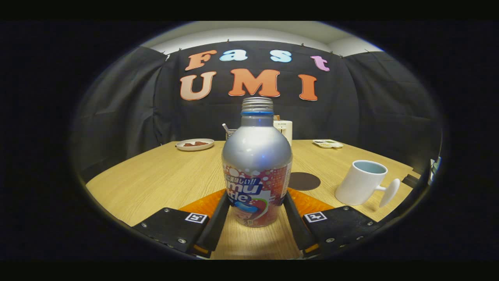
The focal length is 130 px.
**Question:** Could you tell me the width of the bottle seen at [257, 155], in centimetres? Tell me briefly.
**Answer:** Looks like 6.0 cm.

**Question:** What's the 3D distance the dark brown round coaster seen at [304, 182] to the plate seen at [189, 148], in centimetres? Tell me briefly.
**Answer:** roughly 45.1 cm

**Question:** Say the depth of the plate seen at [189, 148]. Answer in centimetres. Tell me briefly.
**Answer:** 49.0 cm or so.

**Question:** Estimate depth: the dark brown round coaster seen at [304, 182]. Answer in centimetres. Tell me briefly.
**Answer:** Maybe 23.6 cm.

